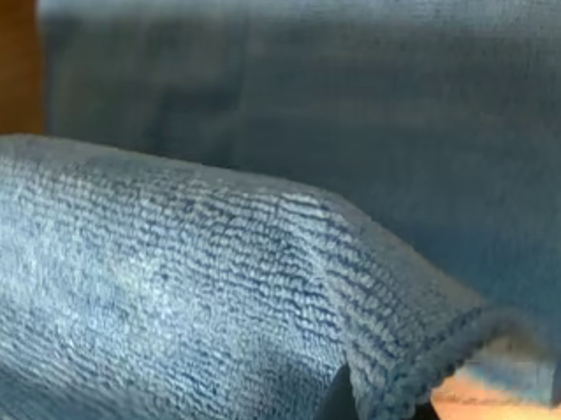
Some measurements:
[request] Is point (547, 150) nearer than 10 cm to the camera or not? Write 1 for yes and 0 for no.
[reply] 0
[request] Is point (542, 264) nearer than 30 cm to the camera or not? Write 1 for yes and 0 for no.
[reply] 1
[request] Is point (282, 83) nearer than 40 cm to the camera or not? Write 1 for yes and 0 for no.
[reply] 1
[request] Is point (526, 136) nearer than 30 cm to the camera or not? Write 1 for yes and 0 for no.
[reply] 1
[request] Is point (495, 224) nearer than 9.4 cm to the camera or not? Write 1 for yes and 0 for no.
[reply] 0
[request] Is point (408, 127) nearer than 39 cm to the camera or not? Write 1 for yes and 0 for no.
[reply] 1
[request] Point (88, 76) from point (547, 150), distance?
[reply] The actual distance between point (88, 76) and point (547, 150) is close to 23.8 cm.
